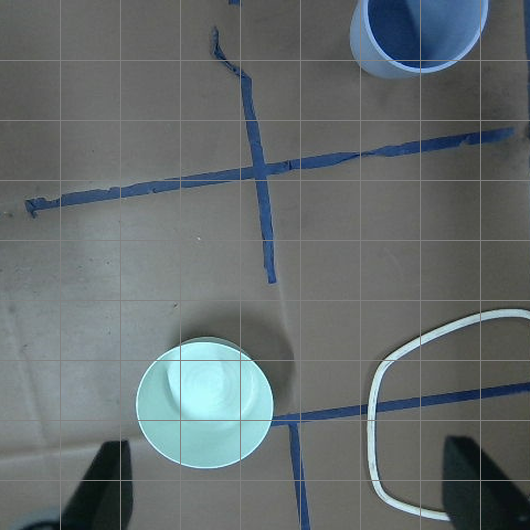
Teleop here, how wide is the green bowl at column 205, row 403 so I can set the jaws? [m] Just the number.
0.118
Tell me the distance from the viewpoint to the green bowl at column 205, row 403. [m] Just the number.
0.486
